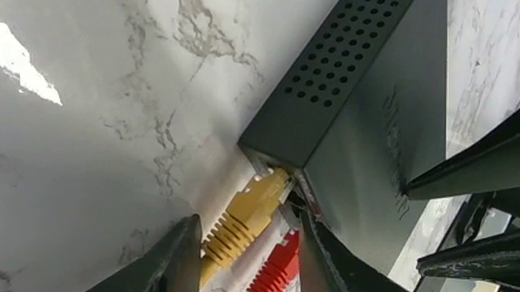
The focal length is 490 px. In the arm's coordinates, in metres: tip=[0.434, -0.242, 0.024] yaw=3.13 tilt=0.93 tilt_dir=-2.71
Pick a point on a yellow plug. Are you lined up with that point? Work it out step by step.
Yellow plug: at (252, 207)
Spot straight below the gripper: (247, 221)
Error right in the picture ~ 0.002 m
Error up in the picture ~ 0.004 m
Picture right, in the arm's axes = (cos(yaw), sin(yaw)) = (cos(3.13), sin(3.13)) = (-1.000, 0.012)
Picture up, in the arm's axes = (-sin(yaw), cos(yaw)) = (-0.012, -1.000)
Move = error right * picture right + error up * picture up = 0.002 * (-1.000, 0.012) + 0.004 * (-0.012, -1.000) = (-0.002, -0.004) m
New position = tip + move = (0.434, -0.242) + (-0.002, -0.004) = (0.432, -0.246) m
Length of the move = sqrt((-0.002)**2 + (-0.004)**2) = 0.004 m
Lined up (within 0.02 m)? 0.004 < 0.02, so yes
